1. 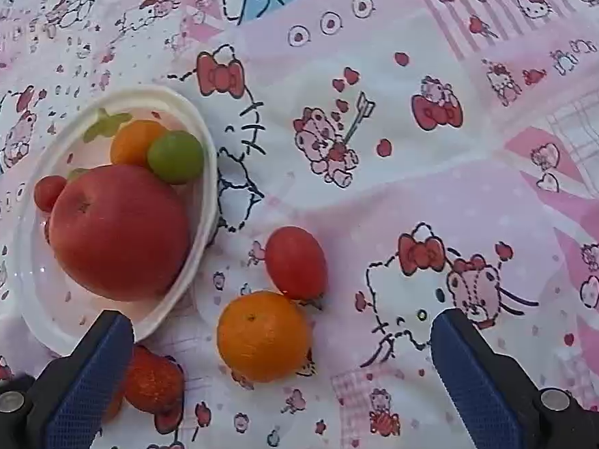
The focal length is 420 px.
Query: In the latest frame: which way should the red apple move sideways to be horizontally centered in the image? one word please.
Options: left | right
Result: right
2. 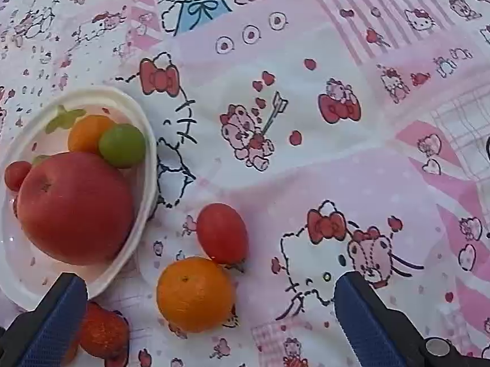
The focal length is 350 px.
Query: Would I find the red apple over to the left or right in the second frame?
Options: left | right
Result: left
